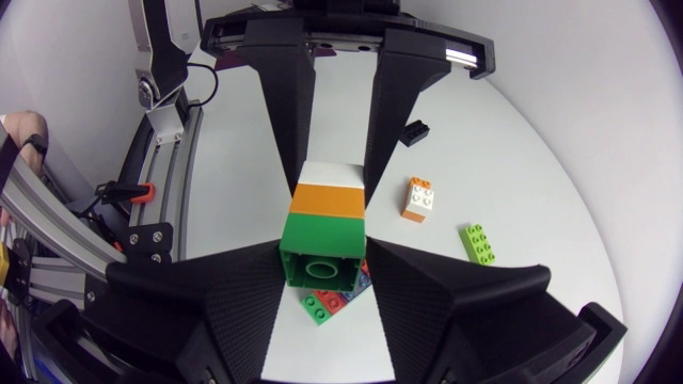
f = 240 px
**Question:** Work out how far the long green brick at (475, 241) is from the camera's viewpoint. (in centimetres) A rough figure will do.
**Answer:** about 29 cm

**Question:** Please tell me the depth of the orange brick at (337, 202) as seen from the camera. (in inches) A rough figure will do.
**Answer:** about 4 in

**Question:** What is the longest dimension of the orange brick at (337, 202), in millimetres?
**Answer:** about 31 mm

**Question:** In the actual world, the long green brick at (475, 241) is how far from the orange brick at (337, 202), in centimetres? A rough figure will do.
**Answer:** about 28 cm

